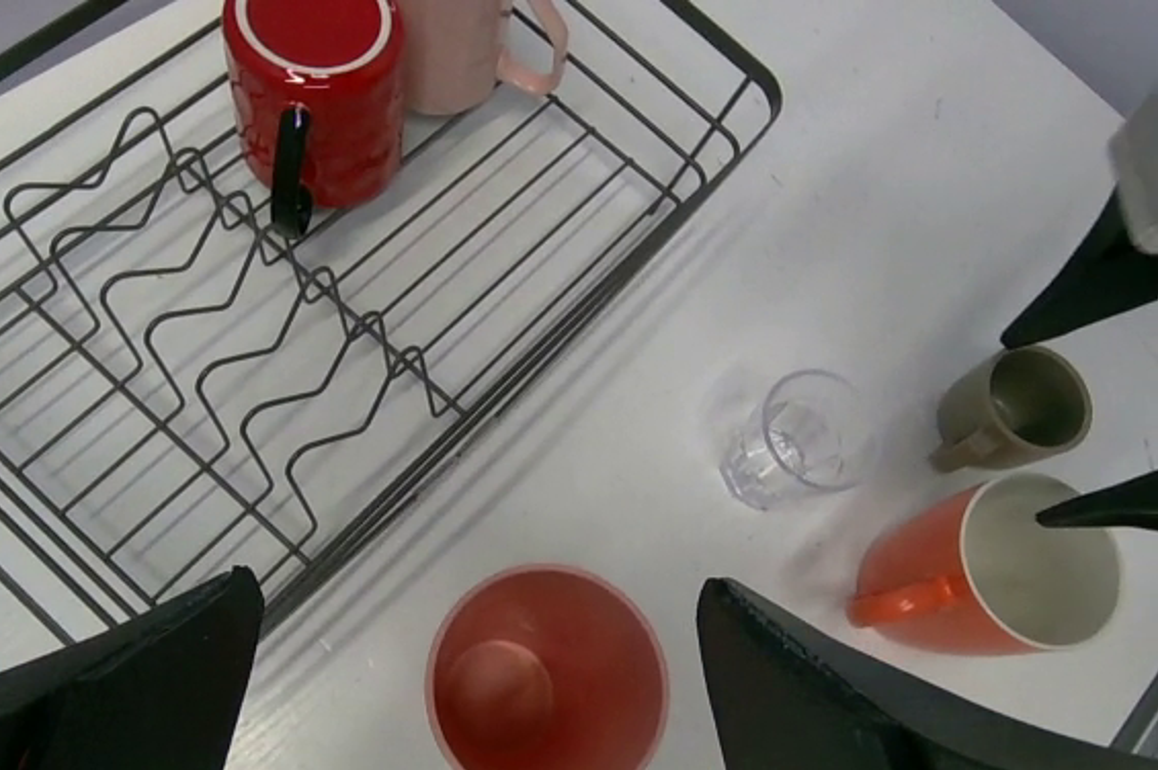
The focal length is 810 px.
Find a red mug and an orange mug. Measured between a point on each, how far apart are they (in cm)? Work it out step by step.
Red mug: at (316, 80), depth ≈ 35.7 cm
Orange mug: at (923, 592), depth ≈ 35.6 cm
Gap across the image ≈ 35.5 cm
Depth gap = 35.7 - 35.6 = 0.1 cm
Straight-line distance = √(gap across the image² + depth gap²) = √(35.5² + 0.1²) = 35.5 cm
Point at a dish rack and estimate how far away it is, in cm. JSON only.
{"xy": [175, 390], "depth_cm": 41.4}
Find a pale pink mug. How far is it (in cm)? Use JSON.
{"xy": [458, 60], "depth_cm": 42.7}
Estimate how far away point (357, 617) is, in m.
0.401
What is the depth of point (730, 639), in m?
0.132
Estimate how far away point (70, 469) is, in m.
0.396
